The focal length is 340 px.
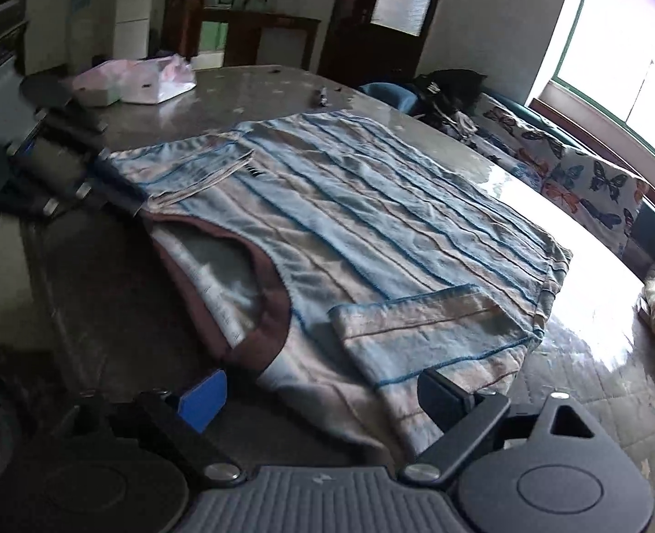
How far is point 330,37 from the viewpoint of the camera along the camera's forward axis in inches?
92.17

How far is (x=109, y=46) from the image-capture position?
9.721ft

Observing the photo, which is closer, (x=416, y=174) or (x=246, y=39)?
(x=416, y=174)

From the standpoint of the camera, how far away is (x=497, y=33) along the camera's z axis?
153.9cm

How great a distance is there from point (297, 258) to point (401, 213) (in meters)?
0.145

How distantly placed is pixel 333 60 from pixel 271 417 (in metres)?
2.980

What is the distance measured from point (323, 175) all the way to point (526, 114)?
1.863m

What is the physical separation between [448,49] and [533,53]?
57.1 cm

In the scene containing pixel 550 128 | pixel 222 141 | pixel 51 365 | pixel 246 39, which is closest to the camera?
pixel 51 365

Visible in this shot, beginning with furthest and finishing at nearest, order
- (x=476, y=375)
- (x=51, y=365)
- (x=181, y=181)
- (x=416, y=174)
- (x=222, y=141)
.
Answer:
(x=416, y=174), (x=222, y=141), (x=181, y=181), (x=476, y=375), (x=51, y=365)

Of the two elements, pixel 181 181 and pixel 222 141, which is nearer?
pixel 181 181

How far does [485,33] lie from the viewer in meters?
1.589

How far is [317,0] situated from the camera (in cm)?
219.2

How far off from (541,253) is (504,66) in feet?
6.411

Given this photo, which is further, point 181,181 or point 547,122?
point 547,122

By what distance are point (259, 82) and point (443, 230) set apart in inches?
20.11

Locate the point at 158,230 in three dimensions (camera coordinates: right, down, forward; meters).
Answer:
(-0.125, -0.028, 0.228)

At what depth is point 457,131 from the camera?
1.483 metres

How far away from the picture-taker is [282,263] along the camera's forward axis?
0.236 m

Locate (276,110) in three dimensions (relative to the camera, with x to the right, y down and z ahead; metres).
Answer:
(-0.079, -0.245, 0.489)

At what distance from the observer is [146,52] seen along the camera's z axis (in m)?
3.439

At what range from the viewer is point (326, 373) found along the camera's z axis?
0.175m

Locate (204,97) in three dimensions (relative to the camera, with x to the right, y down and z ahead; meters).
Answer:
(-0.202, -0.286, 0.493)
